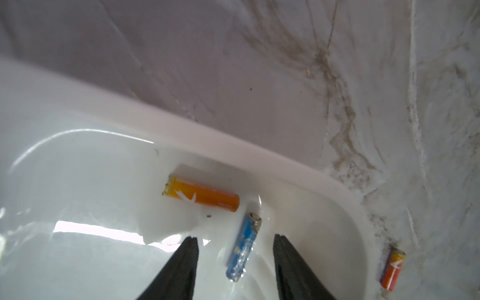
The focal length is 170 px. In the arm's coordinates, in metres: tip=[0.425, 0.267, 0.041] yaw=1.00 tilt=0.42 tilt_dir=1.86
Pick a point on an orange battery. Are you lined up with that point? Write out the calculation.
Orange battery: pixel (202, 196)
Going straight down, the gripper lands at: (230, 225)
Gap right in the picture ≈ -0.019 m
Gap up in the picture ≈ 0.024 m
Picture right, in the arm's axes = (cos(yaw), sin(yaw)) = (cos(1.00), sin(1.00)) = (0.540, 0.841)
Picture up, in the arm's axes = (-sin(yaw), cos(yaw)) = (-0.841, 0.540)
Move = gap right × picture right + gap up × picture up = -0.019 × (0.540, 0.841) + 0.024 × (-0.841, 0.540) = (-0.030, -0.003) m
New position = tip + move = (0.425, 0.267) + (-0.030, -0.003) = (0.395, 0.264) m
Length of the move = √((-0.030)² + (-0.003)²) = 0.030 m
Lined up (within 0.02 m)? 0.030 ≥ 0.02, so no
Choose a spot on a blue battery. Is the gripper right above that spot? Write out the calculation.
Blue battery: pixel (244, 246)
Going straight down, the gripper lands at: (230, 225)
Gap right in the picture ≈ 0.009 m
Gap up in the picture ≈ -0.013 m
Picture right, in the arm's axes = (cos(yaw), sin(yaw)) = (cos(1.00), sin(1.00)) = (0.540, 0.841)
Picture up, in the arm's axes = (-sin(yaw), cos(yaw)) = (-0.841, 0.540)
Move = gap right × picture right + gap up × picture up = 0.009 × (0.540, 0.841) + (-0.013) × (-0.841, 0.540) = (0.016, 0.001) m
New position = tip + move = (0.425, 0.267) + (0.016, 0.001) = (0.441, 0.268) m
Length of the move = √(0.016² + 0.001²) = 0.016 m
Lined up (within 0.02 m)? 0.016 < 0.02, so yes
